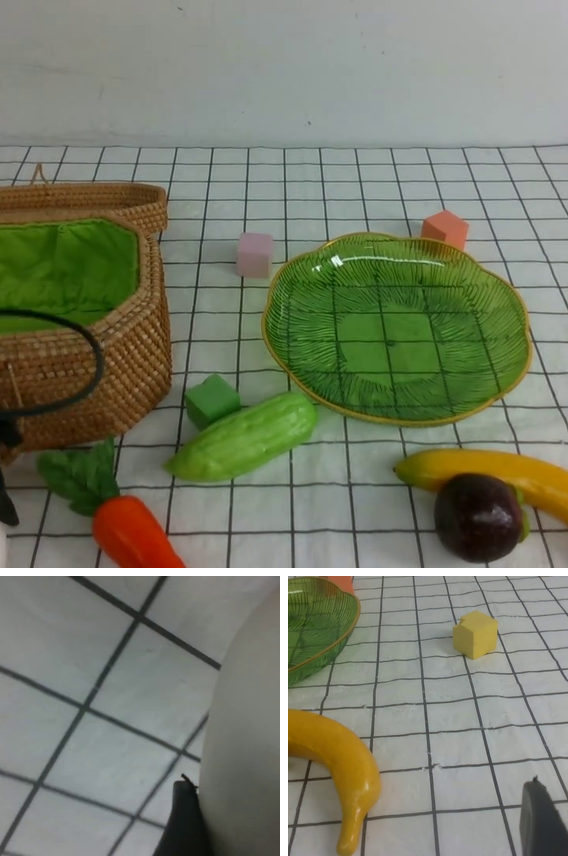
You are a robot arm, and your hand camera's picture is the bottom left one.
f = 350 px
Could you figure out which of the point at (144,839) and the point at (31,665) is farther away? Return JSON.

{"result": "point at (144,839)"}

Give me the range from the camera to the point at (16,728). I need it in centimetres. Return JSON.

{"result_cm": 13.9}

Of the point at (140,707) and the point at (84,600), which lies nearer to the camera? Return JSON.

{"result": "point at (84,600)"}

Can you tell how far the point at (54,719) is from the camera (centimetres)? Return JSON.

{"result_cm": 14.0}

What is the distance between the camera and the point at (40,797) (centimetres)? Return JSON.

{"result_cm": 15.5}

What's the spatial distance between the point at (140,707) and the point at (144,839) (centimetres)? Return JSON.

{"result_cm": 7.4}

